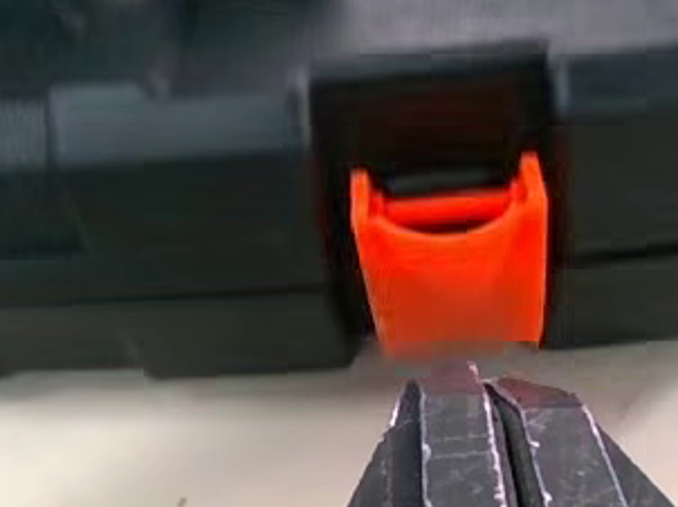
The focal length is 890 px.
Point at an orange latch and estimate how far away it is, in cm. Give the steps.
Pixel: (454, 263)
Endpoints: (362, 265), (545, 246)
Apparent size = √((545 - 362)² + (265 - 246)²) = 184 px
Real size ≈ 2.8 cm
Depth = focal length × real size / apparent size = 890 × 2.8 / 184 = 13.5 cm
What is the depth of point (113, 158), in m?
0.127
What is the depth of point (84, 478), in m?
0.160
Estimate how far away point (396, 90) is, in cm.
13.0
